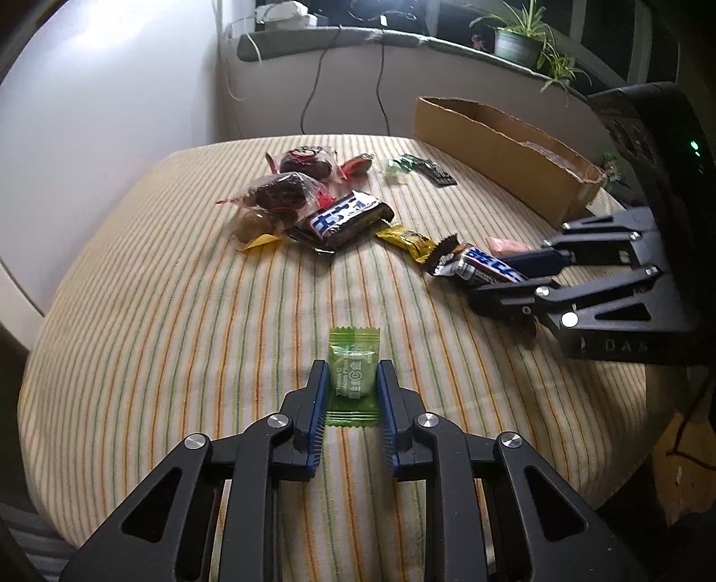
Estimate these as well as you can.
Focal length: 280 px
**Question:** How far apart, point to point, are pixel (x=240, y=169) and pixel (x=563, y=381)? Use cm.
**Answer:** 34.0 centimeters

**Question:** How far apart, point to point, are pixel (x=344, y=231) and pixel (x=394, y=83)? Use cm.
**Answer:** 57.2 centimeters

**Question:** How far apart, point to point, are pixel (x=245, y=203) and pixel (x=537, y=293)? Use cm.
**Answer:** 19.3 centimeters

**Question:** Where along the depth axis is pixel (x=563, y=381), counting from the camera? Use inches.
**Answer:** 4.9 inches

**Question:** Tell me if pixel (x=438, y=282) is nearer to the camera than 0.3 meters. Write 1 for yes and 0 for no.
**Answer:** 1

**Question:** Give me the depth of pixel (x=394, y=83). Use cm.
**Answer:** 49.9 centimeters

